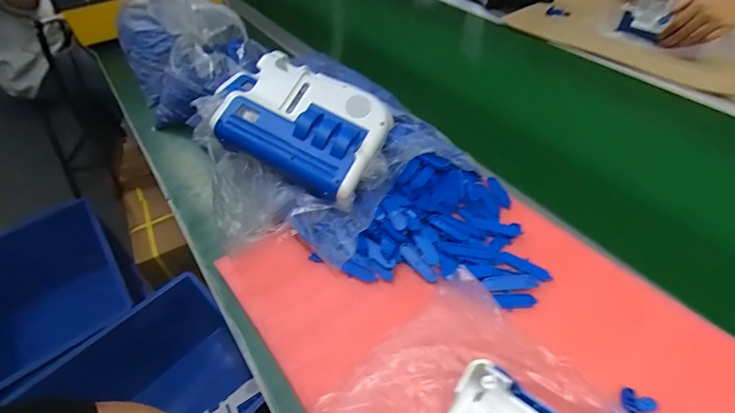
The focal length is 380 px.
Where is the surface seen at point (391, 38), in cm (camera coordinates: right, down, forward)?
(8.7, -60.6, 137.3)

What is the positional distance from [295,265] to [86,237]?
3.620 ft

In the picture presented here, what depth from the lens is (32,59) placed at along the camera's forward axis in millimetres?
1004

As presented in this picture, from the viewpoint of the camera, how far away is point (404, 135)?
535 mm

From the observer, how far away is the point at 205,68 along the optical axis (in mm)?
609

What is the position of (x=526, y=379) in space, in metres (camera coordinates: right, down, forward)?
(0.135, 0.147, 0.321)

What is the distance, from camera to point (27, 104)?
61.23 inches

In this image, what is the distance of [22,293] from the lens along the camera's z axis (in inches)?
48.41

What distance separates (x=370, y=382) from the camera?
0.326 meters

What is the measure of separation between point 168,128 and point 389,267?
18.17 inches

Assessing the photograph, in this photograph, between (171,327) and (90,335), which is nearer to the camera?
(90,335)

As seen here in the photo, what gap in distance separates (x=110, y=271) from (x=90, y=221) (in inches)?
8.27

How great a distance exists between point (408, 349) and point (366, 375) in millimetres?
44

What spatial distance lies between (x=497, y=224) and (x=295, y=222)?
0.238 m

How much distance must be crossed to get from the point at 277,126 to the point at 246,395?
85.6cm

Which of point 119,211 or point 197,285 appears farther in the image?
point 119,211

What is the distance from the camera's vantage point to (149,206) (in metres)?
1.219

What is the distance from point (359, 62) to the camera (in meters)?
1.472

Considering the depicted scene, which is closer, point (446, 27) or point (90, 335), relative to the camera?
point (90, 335)

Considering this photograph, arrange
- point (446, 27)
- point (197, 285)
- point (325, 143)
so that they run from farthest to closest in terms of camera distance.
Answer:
point (446, 27)
point (197, 285)
point (325, 143)

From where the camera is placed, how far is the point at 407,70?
4.507ft

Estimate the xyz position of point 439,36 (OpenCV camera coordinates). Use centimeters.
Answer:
(23.8, -56.1, 124.9)

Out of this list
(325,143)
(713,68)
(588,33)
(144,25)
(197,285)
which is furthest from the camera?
(197,285)
